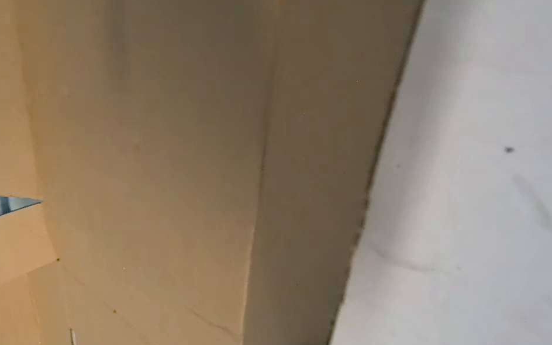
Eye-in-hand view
distance camera to the point at (496, 204): 10 cm
the point at (75, 261) compared to the point at (537, 105), nearer: The point at (537, 105)
the point at (251, 321) vs the point at (173, 322) nearer camera: The point at (251, 321)
less depth (the point at (507, 135) vs the point at (183, 286)): The point at (507, 135)
direct distance the point at (496, 204)–the point at (537, 105): 2 cm
estimated 3D distance, the point at (251, 321) to the point at (183, 286): 3 cm
